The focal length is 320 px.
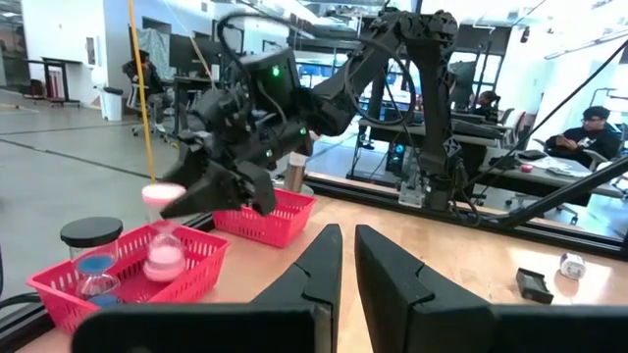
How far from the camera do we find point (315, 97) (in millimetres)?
406

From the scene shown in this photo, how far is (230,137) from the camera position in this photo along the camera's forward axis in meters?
0.353

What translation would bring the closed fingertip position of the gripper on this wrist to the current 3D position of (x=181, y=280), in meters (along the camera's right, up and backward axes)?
(-0.138, -0.076, -0.188)

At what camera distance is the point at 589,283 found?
0.497 meters

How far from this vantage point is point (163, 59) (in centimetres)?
401.8

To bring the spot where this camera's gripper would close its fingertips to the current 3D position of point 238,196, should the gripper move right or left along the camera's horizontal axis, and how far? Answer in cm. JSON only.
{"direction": "left", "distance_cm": 9.4}

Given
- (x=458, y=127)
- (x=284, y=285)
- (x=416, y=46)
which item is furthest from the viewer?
(x=458, y=127)

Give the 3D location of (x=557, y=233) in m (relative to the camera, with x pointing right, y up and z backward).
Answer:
(0.500, -0.112, -0.652)

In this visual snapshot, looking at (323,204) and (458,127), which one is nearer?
(323,204)

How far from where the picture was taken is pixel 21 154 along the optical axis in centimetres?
320.4

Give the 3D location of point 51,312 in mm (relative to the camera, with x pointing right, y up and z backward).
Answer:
(-235, -118, -279)

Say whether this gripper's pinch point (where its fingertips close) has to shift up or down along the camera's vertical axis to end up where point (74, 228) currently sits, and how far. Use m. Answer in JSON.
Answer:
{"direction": "down", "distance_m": 0.023}

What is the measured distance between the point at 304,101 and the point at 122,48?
5713mm

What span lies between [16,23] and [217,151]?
21.568ft

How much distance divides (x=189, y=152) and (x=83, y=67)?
6003 millimetres

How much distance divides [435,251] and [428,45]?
0.344 metres

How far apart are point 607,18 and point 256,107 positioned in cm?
467.8

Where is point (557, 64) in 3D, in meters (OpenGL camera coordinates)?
(2.763, 1.324, -3.602)

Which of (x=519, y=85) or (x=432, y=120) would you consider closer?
(x=432, y=120)

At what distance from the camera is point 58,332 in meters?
0.287

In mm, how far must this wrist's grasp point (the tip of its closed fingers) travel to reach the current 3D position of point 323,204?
586

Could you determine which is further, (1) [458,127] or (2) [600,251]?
(1) [458,127]

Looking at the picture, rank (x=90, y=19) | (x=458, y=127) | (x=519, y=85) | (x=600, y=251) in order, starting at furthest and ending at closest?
(x=90, y=19)
(x=519, y=85)
(x=458, y=127)
(x=600, y=251)

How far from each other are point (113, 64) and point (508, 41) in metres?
5.497

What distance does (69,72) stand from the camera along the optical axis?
5028 millimetres

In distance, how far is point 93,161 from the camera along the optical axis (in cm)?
325.7

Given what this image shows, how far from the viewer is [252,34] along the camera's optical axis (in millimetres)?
4077
